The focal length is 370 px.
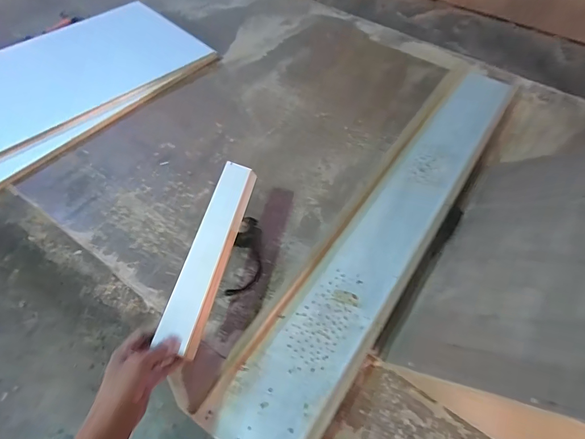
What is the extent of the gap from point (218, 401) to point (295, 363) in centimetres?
14.0

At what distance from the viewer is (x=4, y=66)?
3.701 ft

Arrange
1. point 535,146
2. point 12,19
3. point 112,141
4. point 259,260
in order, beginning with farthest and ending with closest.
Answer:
point 12,19 → point 535,146 → point 112,141 → point 259,260

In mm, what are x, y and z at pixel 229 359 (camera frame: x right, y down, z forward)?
(-105, 231, 607)

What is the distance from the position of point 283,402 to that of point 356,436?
125 millimetres

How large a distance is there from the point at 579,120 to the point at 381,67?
0.555 m

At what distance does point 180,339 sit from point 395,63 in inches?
40.99

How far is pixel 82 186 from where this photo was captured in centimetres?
83.3

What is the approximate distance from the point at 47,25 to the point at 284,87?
0.878m

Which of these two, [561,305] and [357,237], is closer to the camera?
[561,305]

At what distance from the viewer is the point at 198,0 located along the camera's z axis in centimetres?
135.2

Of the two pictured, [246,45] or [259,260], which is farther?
[246,45]

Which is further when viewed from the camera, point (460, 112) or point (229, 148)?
point (460, 112)

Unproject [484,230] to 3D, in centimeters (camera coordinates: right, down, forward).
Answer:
(39.0, 2.3, 77.8)

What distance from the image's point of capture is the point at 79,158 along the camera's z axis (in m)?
0.877

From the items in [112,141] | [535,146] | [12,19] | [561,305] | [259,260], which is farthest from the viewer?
[12,19]

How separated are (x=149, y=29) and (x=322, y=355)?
131.4cm

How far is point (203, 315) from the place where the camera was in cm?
56.8

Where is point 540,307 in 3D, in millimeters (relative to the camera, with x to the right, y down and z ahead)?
(374, 133, 583)

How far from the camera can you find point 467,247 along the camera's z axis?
766 mm

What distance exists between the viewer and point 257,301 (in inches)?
28.17

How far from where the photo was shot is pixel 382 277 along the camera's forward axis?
731mm

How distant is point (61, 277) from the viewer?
1.506 metres
